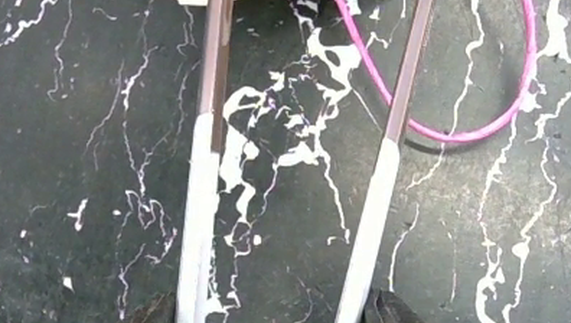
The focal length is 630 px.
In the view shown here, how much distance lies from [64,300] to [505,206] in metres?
0.22

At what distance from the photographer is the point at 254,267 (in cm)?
29.8

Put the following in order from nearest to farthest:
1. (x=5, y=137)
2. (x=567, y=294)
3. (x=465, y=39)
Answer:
1. (x=567, y=294)
2. (x=465, y=39)
3. (x=5, y=137)

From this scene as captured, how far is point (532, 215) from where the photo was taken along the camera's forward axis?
0.927ft

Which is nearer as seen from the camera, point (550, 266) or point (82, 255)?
point (550, 266)

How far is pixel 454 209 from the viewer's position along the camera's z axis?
288 mm

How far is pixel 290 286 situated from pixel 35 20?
0.622ft

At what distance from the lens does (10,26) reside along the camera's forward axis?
33.6 centimetres

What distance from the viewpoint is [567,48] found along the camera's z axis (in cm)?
29.3

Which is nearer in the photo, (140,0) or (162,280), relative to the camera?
(162,280)

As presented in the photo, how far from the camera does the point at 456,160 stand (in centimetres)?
29.2

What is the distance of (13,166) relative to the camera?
32.4cm

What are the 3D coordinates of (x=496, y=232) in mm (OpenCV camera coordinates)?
(98, 33, 284)

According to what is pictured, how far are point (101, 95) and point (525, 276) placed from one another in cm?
22.4

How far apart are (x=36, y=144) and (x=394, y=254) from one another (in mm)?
188

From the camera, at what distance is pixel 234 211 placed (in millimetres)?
304

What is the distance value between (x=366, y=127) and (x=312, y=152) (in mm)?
29

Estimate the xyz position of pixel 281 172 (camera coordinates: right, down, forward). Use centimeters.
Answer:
(-0.2, 0.6, 30.3)

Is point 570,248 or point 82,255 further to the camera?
point 82,255

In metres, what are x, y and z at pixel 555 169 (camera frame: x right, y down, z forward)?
(0.124, 0.004, 0.284)

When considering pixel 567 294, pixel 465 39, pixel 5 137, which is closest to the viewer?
pixel 567 294

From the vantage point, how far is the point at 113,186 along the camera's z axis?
31.5 centimetres

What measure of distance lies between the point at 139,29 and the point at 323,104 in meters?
0.10
